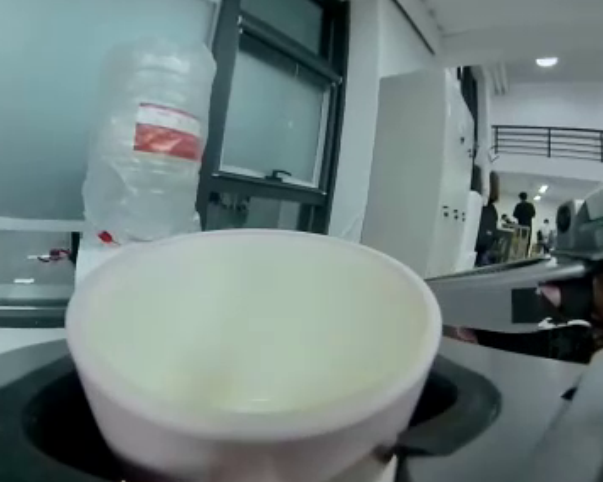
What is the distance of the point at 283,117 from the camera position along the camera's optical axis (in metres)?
1.372

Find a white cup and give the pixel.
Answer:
(253, 384)

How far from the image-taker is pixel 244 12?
957 millimetres

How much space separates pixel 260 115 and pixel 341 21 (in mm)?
1099

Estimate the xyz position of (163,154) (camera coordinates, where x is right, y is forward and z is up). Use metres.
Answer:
(-0.263, 0.427, 0.166)

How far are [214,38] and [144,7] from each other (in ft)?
1.155

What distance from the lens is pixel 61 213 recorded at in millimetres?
704

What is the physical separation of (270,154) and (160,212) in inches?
39.26

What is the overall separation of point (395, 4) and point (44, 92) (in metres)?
2.324

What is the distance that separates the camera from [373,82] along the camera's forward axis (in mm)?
1436

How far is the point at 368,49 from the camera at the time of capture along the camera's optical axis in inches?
56.43

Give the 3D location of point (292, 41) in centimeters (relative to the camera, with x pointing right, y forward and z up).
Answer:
(-0.8, 118.5, 110.8)

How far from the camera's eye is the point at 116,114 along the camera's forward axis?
1.203 feet

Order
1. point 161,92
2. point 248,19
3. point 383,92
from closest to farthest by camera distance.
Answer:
point 161,92 → point 248,19 → point 383,92

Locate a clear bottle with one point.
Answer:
[148, 164]

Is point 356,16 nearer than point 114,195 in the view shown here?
No

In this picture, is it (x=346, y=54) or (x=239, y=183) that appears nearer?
(x=239, y=183)

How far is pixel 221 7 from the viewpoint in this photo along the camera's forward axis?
902 mm

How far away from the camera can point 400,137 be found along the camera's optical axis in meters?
1.357
